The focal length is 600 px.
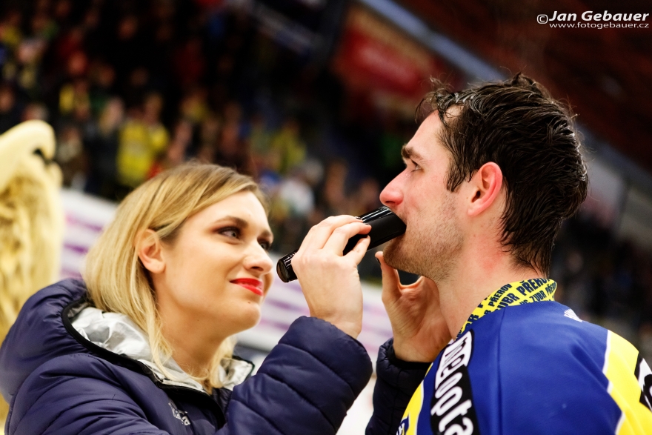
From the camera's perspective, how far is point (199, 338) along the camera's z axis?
5.78 ft

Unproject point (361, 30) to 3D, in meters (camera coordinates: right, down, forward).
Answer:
(0.51, -2.65, 8.45)

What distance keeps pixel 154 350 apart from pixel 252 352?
3.20m

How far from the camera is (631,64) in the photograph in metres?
7.23

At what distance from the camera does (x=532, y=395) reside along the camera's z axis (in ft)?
3.38

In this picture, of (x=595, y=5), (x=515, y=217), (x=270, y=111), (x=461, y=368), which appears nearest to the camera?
(x=461, y=368)

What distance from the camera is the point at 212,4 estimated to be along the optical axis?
23.4 feet

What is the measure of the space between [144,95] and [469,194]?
5583 millimetres

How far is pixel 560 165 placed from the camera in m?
1.38

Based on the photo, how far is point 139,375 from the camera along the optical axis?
1450 millimetres

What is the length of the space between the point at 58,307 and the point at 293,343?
2.26ft

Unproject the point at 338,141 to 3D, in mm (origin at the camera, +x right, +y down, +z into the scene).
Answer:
(215, -1266, 9875)

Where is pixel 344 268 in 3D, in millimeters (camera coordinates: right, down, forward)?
(41, 110, 1278)

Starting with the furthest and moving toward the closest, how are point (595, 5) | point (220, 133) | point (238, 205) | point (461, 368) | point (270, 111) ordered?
point (270, 111) > point (220, 133) > point (595, 5) > point (238, 205) > point (461, 368)

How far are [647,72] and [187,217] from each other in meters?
7.24

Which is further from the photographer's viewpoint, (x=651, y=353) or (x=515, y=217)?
(x=651, y=353)

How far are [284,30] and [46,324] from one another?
703 centimetres

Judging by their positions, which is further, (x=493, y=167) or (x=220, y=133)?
(x=220, y=133)

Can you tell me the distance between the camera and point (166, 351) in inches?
65.0

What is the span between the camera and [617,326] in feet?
30.1

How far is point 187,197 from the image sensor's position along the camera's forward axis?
5.98 feet

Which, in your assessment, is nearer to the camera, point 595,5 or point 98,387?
point 98,387

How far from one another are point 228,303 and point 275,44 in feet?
24.2
